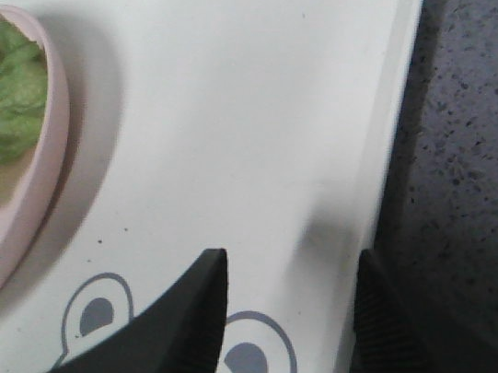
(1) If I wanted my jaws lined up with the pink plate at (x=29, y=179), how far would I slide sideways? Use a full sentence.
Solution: The side-to-side move that centers the gripper on the pink plate at (x=29, y=179) is 10.6 cm to the left.
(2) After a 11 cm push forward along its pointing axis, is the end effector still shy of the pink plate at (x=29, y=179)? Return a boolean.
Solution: false
